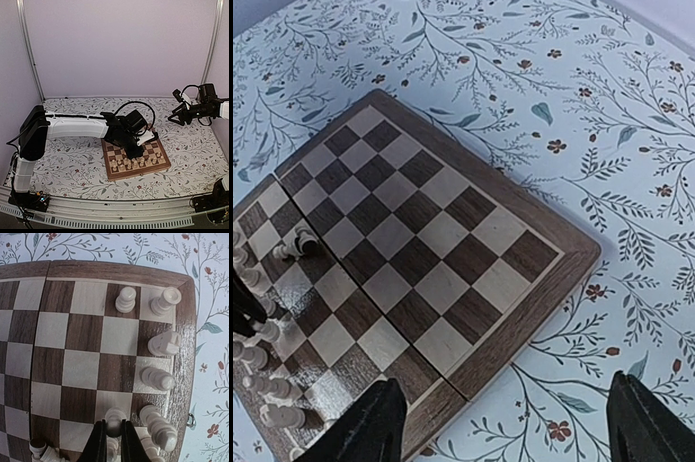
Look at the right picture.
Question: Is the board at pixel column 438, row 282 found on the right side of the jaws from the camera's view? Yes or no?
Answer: No

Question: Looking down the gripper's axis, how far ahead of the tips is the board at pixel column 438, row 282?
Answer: 15.6 cm

